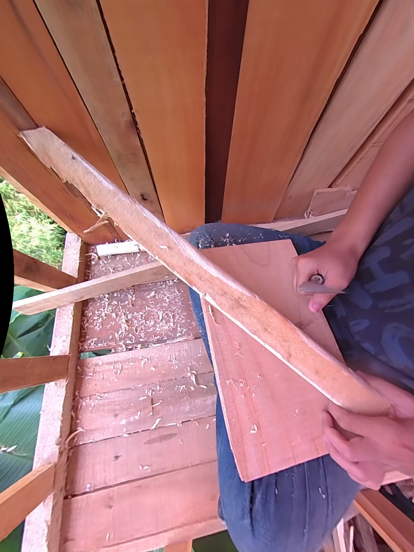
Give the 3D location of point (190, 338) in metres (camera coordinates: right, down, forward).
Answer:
(-0.044, 0.171, 0.510)

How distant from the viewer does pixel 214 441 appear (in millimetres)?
431

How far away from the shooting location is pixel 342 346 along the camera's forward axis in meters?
0.310

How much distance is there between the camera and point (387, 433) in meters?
0.210

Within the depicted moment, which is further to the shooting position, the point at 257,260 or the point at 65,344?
the point at 65,344

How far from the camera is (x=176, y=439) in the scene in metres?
0.429

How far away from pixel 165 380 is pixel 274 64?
2.147 ft

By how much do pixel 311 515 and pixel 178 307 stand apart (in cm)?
42.4

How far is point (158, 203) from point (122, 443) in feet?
1.883

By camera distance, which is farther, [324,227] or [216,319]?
[324,227]

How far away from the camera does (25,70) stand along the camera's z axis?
9.24 inches

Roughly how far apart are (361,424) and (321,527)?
13.5cm

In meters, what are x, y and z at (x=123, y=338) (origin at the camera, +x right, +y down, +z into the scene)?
(-0.225, 0.168, 0.505)

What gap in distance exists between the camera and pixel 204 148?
0.369 m

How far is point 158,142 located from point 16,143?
8.79 inches

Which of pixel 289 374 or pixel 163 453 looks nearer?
pixel 289 374

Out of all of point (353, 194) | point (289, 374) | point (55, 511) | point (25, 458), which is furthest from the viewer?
point (25, 458)

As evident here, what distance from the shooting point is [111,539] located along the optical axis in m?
0.368

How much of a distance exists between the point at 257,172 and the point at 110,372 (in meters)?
0.614

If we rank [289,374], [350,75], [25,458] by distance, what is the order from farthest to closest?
1. [25,458]
2. [350,75]
3. [289,374]

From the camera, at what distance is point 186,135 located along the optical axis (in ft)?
1.102

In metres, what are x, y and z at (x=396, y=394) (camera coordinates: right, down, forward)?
(0.241, 0.151, 0.236)

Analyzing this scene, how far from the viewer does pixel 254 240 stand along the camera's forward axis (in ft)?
1.312
